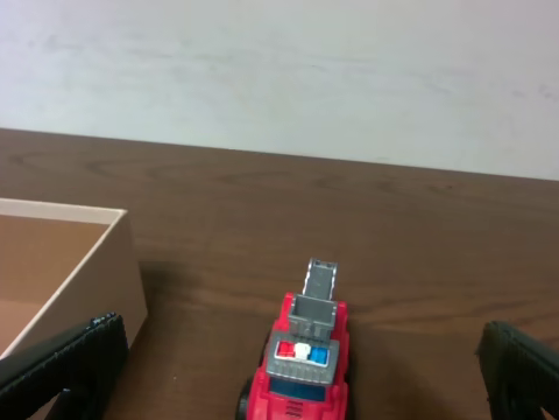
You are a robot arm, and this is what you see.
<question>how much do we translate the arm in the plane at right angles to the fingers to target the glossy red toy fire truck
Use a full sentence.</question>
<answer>To line the gripper up with the glossy red toy fire truck, it should move 0.2 centimetres to the left and 10.8 centimetres down.</answer>
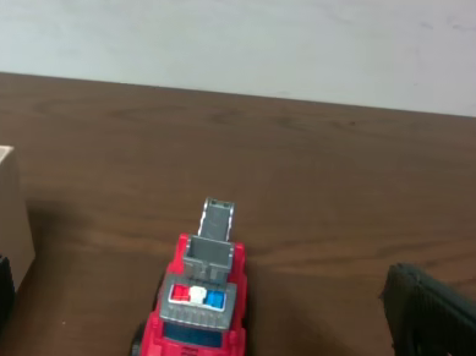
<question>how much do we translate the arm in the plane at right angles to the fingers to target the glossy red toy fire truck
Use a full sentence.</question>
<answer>To line the gripper up with the glossy red toy fire truck, it should move 0.2 centimetres to the left and 10.9 centimetres down.</answer>
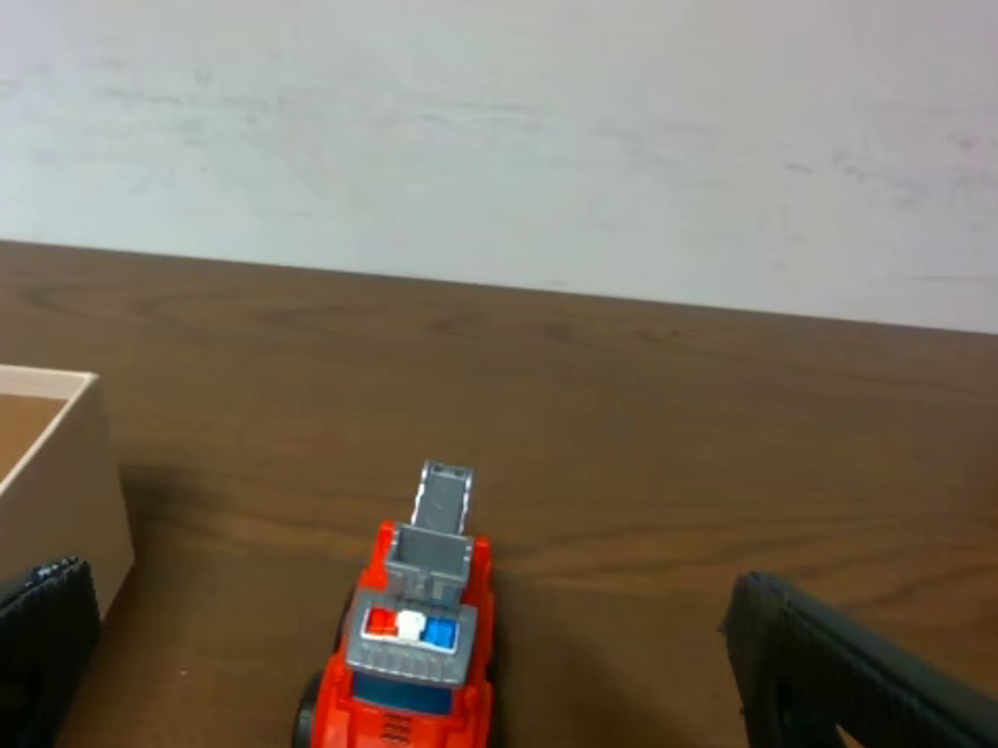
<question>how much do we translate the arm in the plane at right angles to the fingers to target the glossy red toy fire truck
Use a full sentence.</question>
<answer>To line the gripper up with the glossy red toy fire truck, it should move 0.2 centimetres to the left and 10.8 centimetres down.</answer>
